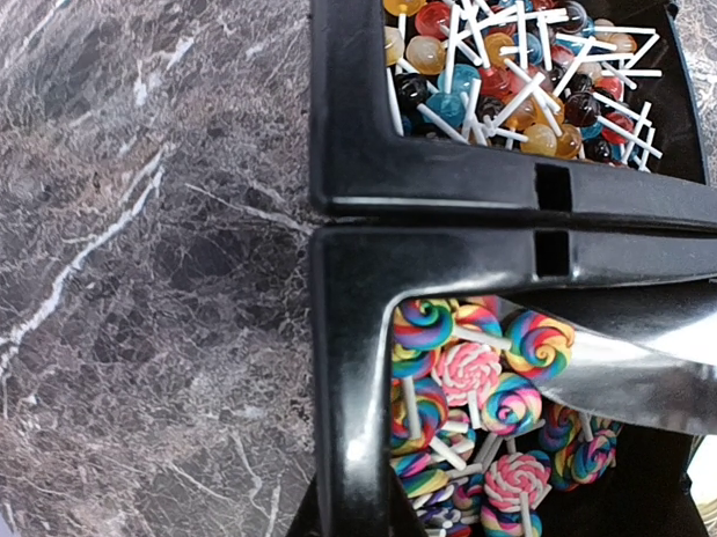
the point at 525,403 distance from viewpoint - 12.5 cm
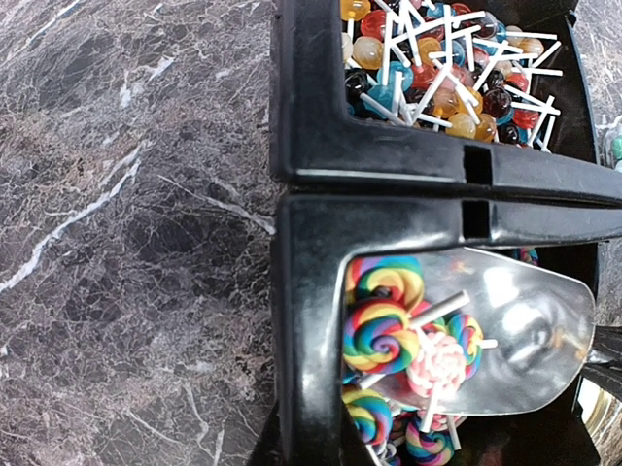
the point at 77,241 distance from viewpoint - 16.6 cm
